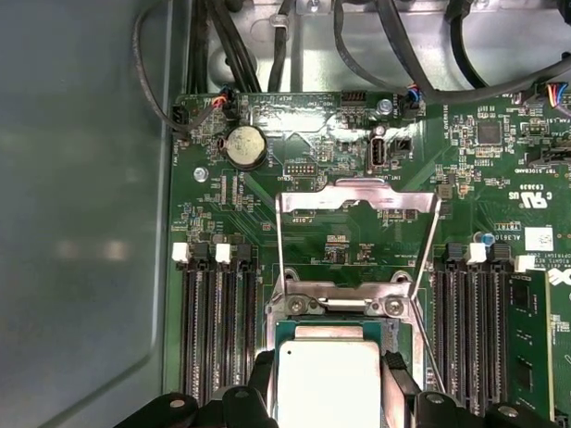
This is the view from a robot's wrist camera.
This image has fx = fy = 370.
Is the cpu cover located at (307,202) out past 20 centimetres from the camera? no
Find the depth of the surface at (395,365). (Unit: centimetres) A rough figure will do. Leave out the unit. 14
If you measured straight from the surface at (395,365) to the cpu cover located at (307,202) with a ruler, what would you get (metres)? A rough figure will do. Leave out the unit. 0.07
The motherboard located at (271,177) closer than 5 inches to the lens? no
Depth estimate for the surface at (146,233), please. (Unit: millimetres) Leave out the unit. 172
